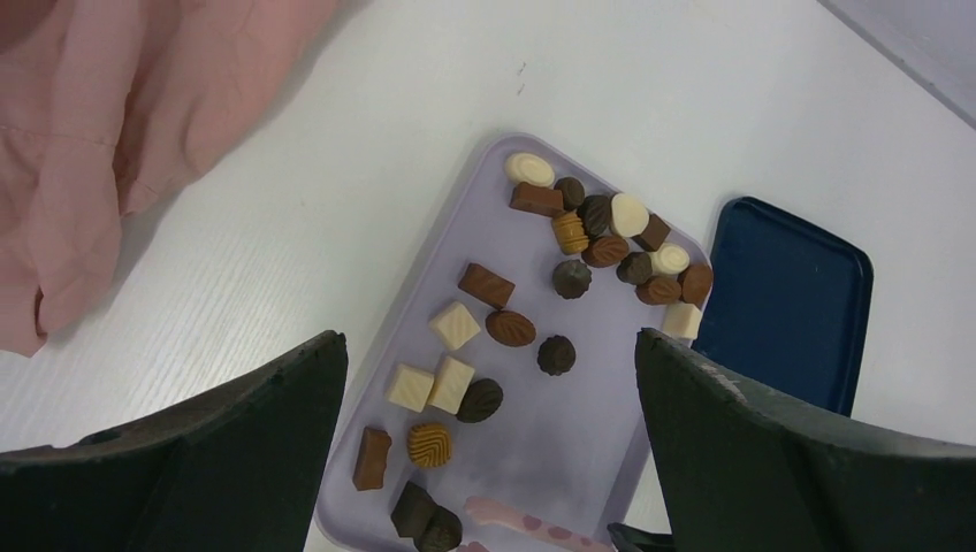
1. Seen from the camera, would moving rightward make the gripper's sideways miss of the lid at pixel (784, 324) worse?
no
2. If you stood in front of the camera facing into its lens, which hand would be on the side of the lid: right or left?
left
